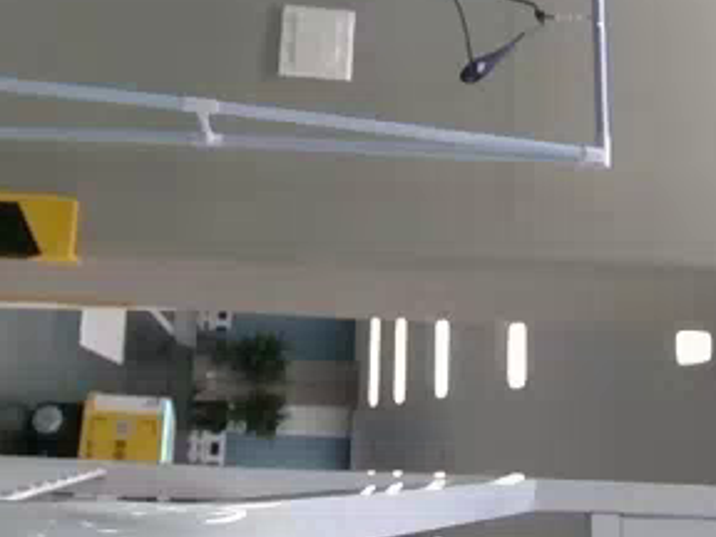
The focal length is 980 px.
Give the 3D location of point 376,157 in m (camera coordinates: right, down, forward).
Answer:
(0.028, -0.176, 1.552)

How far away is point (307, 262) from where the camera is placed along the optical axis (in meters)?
1.537

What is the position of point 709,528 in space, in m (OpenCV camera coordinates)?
(0.175, 0.130, 0.504)

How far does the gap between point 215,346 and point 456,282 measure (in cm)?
634.8

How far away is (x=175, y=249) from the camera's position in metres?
1.503

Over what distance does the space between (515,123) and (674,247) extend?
0.317 meters

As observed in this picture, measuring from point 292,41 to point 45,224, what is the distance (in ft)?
1.604

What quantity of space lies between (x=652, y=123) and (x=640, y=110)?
2.8 centimetres

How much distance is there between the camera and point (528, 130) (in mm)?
1580

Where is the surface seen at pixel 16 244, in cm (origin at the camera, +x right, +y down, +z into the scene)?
(-52.8, -3.7, 147.7)

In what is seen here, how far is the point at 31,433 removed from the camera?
4579mm

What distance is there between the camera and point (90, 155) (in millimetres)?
1510

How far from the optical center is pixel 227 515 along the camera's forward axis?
252 millimetres

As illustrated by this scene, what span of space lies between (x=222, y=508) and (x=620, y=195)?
1.408m

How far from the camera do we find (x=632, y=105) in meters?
1.606

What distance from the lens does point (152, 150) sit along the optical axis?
1521mm

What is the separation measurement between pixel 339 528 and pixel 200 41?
1351 mm

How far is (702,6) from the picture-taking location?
165.6 centimetres
